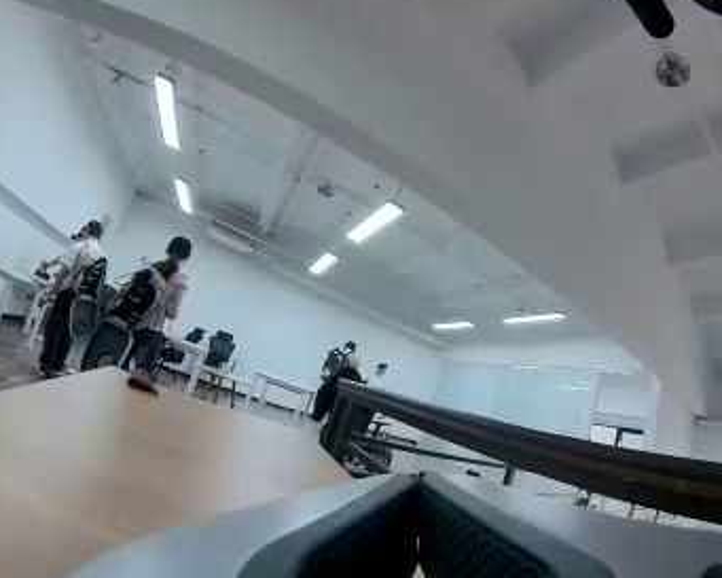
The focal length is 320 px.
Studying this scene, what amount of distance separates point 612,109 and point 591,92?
0.953 feet

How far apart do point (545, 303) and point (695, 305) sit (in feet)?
8.957

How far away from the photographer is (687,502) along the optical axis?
22.8cm

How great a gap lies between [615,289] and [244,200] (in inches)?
238.09

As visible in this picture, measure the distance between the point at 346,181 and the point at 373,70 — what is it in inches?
113.45

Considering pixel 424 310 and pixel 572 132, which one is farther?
pixel 424 310

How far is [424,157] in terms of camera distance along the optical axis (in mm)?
1822

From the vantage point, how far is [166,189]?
6218 millimetres

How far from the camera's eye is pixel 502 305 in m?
5.814

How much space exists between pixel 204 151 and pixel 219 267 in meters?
2.402

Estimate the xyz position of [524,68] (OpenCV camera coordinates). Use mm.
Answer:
(1354, -2013, 2346)

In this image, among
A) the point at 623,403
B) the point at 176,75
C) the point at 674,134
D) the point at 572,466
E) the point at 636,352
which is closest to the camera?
the point at 572,466

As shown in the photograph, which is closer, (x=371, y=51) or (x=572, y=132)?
(x=371, y=51)

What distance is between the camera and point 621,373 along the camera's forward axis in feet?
14.518

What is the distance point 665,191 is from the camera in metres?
2.656

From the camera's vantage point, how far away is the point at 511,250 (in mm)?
2219

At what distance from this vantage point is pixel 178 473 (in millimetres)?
519

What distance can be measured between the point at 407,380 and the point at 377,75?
548.7 centimetres

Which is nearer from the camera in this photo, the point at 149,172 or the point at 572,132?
the point at 572,132

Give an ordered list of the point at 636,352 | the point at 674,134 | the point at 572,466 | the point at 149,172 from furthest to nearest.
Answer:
the point at 149,172 → the point at 636,352 → the point at 674,134 → the point at 572,466

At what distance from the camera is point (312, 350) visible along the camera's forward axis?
21.987 ft

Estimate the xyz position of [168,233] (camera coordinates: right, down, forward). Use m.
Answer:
(-3.890, -1.143, 6.198)

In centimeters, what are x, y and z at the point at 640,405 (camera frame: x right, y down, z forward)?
(480.8, 198.0, 403.6)
